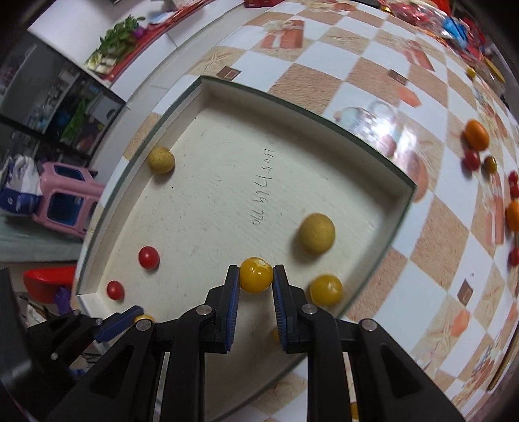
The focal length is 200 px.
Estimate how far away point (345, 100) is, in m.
0.154
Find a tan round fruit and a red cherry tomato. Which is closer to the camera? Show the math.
Tan round fruit: at (318, 229), depth ≈ 11.9 cm
Red cherry tomato: at (148, 255), depth ≈ 15.4 cm
Depths: 11.9 < 15.4
Closer: tan round fruit
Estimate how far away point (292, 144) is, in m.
0.154
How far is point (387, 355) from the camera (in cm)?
4.5
